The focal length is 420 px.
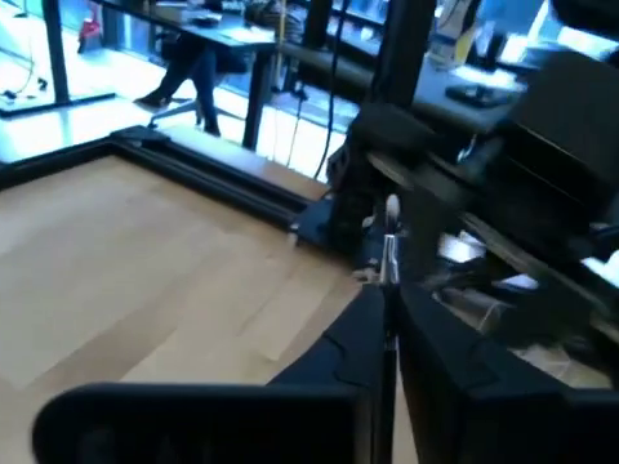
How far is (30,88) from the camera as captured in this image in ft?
9.993

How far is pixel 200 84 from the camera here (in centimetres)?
268.5

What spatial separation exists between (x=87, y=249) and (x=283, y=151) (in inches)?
94.38

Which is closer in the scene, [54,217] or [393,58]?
[393,58]

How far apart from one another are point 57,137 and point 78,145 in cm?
237.7

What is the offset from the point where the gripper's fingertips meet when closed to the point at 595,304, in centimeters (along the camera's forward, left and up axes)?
(6.0, -10.3, -1.1)

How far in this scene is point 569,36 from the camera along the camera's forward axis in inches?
8.48

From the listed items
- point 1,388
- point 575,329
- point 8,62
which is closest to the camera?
point 575,329

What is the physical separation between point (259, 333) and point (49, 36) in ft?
10.840

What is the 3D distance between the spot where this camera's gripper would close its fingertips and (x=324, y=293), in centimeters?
37.9

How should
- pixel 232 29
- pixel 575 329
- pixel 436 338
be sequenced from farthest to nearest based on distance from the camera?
pixel 232 29 → pixel 575 329 → pixel 436 338

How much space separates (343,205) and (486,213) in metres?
0.320

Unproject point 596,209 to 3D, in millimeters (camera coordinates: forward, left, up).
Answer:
(163, -119, 9)

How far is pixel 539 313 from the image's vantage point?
0.178 m

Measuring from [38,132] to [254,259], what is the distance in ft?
8.917

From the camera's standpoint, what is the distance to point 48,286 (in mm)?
410

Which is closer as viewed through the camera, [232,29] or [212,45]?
[212,45]

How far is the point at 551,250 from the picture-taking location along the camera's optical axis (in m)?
0.184

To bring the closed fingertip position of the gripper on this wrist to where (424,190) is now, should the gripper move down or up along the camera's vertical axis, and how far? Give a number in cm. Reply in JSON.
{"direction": "up", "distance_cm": 4.2}

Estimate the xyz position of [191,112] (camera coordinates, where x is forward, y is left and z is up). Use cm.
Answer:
(285.0, 77.5, 79.0)

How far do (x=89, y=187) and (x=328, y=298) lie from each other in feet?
1.133

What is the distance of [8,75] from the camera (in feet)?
10.220

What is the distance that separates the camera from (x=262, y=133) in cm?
266.8

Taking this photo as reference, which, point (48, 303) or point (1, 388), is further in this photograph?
point (48, 303)

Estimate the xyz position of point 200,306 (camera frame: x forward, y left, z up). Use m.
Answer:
(0.428, 0.108, -0.075)

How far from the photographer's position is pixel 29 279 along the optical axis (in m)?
0.413

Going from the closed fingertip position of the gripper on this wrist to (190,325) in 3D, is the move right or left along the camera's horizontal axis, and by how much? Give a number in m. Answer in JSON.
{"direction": "left", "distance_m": 0.131}
